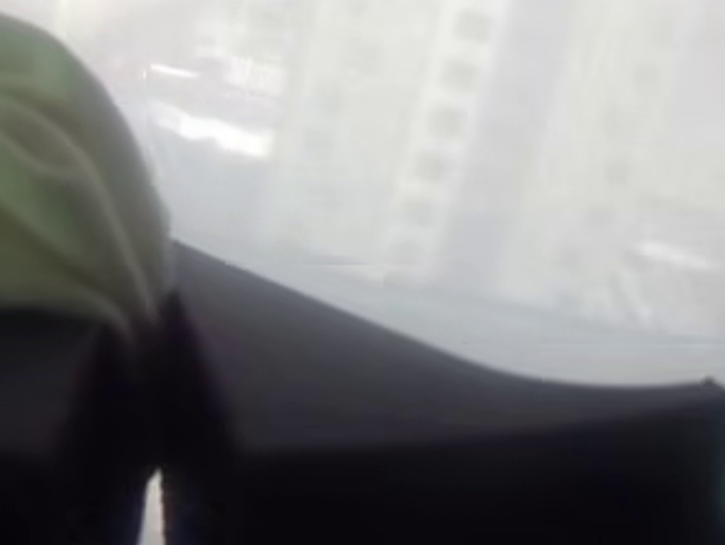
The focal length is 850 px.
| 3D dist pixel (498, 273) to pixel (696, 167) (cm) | 21 |
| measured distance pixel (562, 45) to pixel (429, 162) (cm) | 16 |
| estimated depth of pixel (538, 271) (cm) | 80 |
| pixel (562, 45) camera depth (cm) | 71 |
